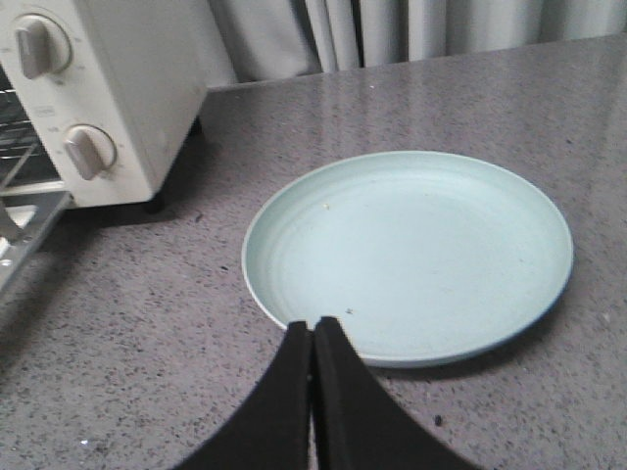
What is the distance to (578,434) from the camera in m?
0.22

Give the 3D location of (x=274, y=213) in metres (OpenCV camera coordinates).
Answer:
(-0.031, -0.008, 0.350)

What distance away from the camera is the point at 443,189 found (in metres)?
0.36

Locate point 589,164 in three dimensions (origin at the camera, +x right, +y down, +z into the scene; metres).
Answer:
(0.212, -0.047, 0.378)

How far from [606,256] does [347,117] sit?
0.29m

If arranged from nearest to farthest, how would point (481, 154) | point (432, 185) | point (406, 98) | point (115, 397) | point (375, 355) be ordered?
point (375, 355) < point (115, 397) < point (432, 185) < point (481, 154) < point (406, 98)

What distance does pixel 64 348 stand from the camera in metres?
0.30

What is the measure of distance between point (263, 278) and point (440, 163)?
164 mm

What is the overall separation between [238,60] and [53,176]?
333 millimetres

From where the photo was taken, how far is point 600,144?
15.62 inches

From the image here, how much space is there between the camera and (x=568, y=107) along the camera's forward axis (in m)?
0.45

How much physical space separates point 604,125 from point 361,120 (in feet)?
0.71

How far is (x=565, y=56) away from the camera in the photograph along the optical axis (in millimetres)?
547

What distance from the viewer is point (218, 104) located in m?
0.58

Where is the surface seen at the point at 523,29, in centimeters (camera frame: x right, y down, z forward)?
(25.6, -24.2, 60.1)

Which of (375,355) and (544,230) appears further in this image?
(544,230)

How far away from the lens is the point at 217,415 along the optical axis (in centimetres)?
24.9

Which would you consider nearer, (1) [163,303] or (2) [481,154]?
(1) [163,303]

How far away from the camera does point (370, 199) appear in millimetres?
371

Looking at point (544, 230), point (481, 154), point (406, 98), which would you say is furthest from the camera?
point (406, 98)

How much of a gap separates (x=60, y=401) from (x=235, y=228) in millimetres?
164
